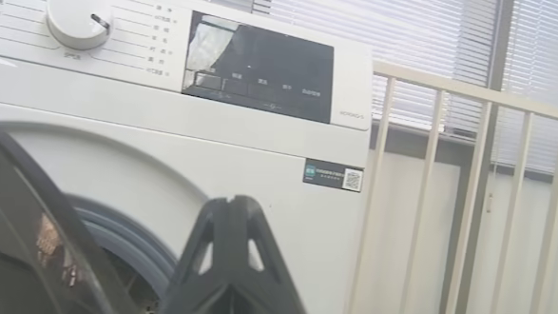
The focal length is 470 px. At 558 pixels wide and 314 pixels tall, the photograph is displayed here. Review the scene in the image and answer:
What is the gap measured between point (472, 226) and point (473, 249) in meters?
0.068

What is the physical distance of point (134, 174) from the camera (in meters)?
0.386

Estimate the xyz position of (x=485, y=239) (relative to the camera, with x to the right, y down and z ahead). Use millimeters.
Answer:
(602, 241, 1450)

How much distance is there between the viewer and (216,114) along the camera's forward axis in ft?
1.341

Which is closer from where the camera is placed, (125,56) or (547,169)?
(125,56)

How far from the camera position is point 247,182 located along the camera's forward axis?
423 mm

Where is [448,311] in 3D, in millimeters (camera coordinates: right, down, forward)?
(490, 450, 1444)

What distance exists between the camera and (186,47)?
1.304ft

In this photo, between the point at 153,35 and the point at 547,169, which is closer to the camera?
the point at 153,35

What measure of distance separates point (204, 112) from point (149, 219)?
0.101m

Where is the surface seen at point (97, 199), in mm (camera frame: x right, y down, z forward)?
(-149, 35, 380)

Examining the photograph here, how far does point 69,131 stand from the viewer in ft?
1.201

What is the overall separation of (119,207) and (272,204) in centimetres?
13.4

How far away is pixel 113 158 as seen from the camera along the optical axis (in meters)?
0.380

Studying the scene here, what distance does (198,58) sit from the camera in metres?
0.402

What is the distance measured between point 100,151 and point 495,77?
1372 mm

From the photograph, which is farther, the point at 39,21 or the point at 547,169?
the point at 547,169

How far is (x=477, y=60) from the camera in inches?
57.19

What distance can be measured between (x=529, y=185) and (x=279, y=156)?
1.278 meters

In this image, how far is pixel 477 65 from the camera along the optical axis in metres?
1.454

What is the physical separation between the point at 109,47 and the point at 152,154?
0.312 feet
